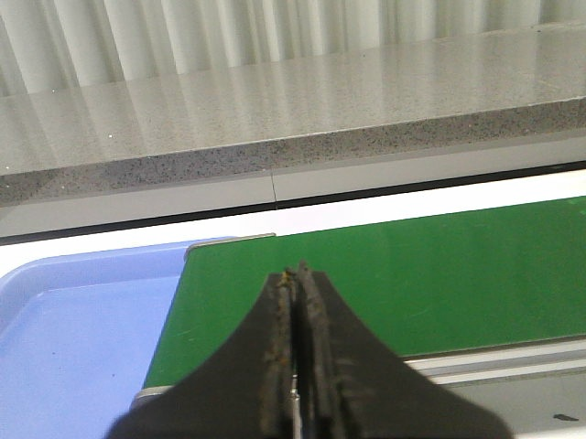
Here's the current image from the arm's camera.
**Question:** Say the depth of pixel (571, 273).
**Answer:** From the viewpoint of this photo, pixel (571, 273) is 11.4 in away.

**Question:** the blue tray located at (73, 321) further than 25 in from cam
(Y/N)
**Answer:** N.

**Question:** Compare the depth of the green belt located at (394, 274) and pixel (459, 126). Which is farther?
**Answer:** Of the two, the green belt located at (394, 274) and pixel (459, 126), the farther is pixel (459, 126).

